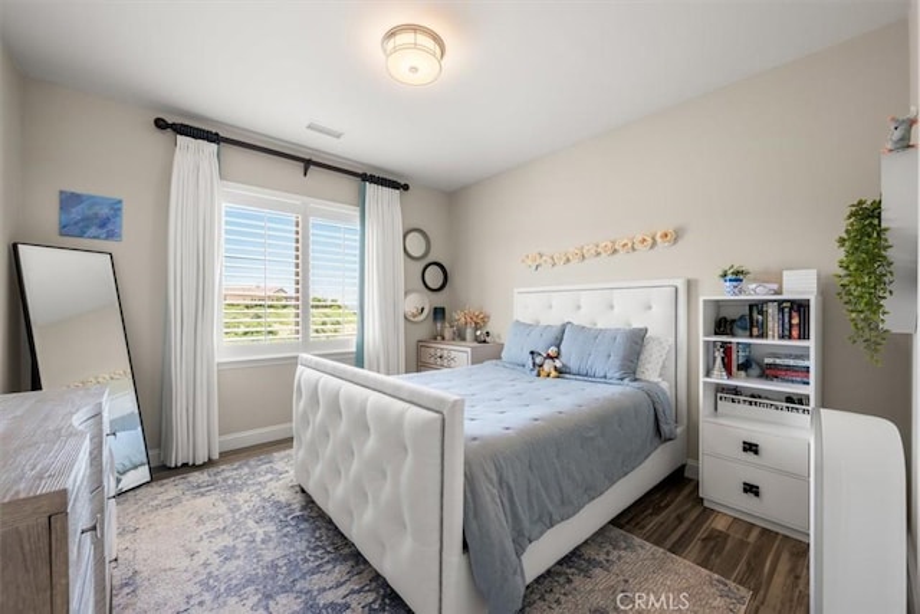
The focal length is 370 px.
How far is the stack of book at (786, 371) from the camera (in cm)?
214.1
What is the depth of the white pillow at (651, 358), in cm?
262.3
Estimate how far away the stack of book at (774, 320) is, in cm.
209.6
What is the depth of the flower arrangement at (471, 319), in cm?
413.1
